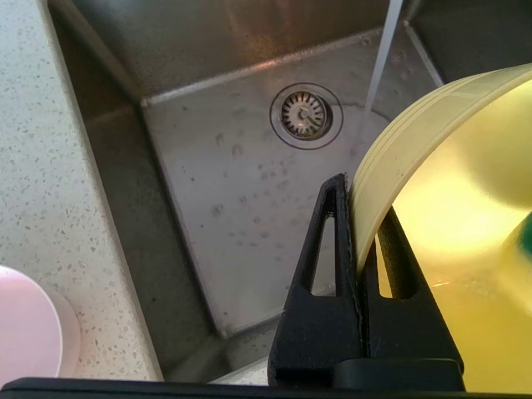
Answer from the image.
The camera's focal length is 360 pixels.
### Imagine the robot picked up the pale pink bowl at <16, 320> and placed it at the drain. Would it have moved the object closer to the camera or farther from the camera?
farther

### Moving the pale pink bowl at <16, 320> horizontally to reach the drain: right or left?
right

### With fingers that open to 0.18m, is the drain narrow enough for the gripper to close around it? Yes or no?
Yes

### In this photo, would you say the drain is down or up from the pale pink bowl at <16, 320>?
up

